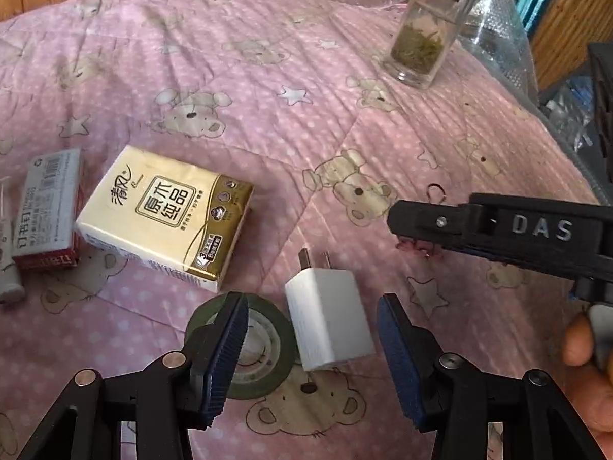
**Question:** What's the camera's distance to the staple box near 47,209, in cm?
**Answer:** 11.6 centimetres

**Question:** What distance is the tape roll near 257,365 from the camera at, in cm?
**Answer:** 12.5 centimetres

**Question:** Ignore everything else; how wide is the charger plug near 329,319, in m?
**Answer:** 0.032 metres

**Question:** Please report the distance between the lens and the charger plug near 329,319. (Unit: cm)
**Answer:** 12.2 centimetres

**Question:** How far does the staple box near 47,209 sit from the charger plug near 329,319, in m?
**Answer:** 0.145 metres

